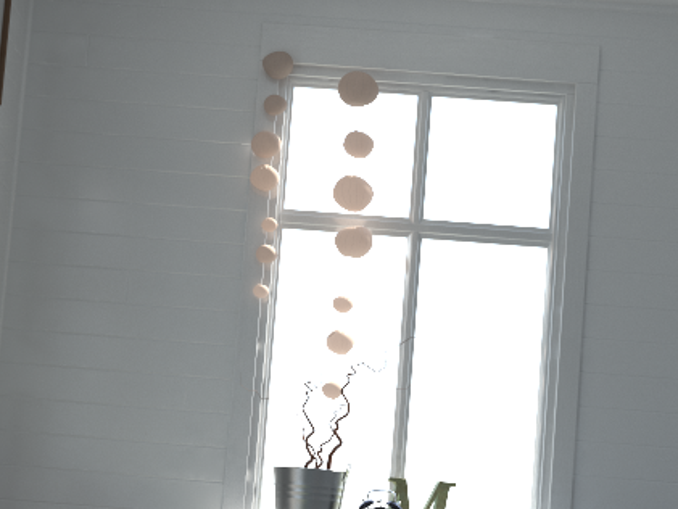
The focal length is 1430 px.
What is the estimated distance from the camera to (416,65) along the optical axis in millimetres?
6412

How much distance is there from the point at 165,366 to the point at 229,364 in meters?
0.28

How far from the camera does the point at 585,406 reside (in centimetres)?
615

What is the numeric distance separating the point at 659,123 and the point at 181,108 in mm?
2088

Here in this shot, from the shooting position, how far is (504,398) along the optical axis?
6.21m

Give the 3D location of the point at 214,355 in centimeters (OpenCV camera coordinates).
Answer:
(-54, 43, 615)

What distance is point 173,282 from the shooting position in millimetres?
6207

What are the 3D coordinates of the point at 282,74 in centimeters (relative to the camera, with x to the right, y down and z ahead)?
(-25, -77, 634)

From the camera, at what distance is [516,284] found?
6310mm

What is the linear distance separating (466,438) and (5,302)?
2.09 metres

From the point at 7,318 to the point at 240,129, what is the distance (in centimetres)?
131

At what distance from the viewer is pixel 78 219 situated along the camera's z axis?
6.25 m

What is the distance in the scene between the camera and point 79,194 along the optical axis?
247 inches

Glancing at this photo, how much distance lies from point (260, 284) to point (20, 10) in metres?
1.56

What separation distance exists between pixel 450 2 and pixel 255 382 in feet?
6.18

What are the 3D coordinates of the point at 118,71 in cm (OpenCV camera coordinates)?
(-98, -80, 639)

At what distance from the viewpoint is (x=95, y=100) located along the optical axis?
637 cm

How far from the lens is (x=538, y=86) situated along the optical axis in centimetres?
644
